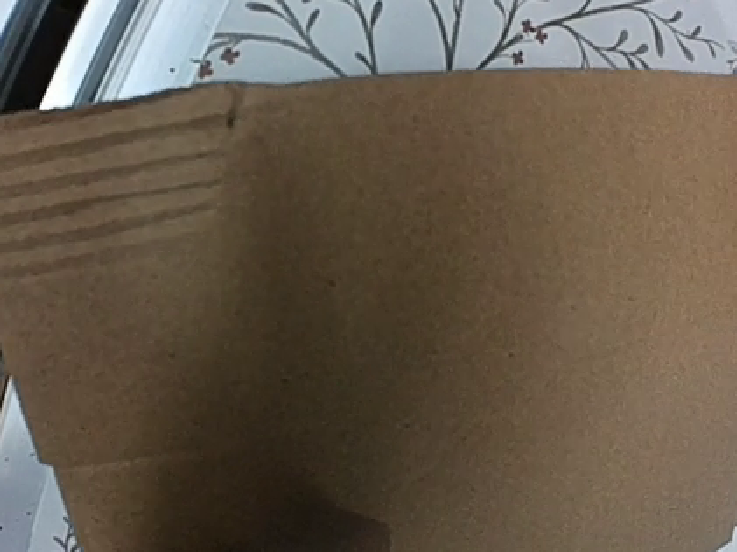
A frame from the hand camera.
- Depth estimate for the spot at 4,405, please. Use a full sentence.
- Measured from the camera, the spot at 4,405 is 0.145 meters away.
- Tell me which of the spot at 202,32 and the spot at 599,60 is more distant from the lens. Use a full sentence.
- Given the spot at 202,32 and the spot at 599,60, the farther one from the lens is the spot at 599,60.
- Based on this photo, what's the distance between the spot at 81,27 and the spot at 443,25? Use a full sentence.
- The spot at 81,27 and the spot at 443,25 are 0.095 meters apart.
- Who is nearer to the camera, the spot at 153,502 or the spot at 81,27? Use a full sentence.
- Of the spot at 153,502 and the spot at 81,27, the shallower in depth is the spot at 153,502.
- Which is nearer in depth, the spot at 443,25 or the spot at 70,395? Use a full sentence.
- In this photo, of the spot at 443,25 and the spot at 70,395, the one closer to the camera is the spot at 70,395.
- Length of the straight line joining the spot at 4,405 and the spot at 599,60? Use a full sentence.
- The spot at 599,60 lies at a distance from the spot at 4,405 of about 0.205 meters.
- distance the spot at 70,395 and the spot at 153,502
Use a full sentence.
- The vector from the spot at 70,395 to the spot at 153,502 has a length of 0.022 meters.
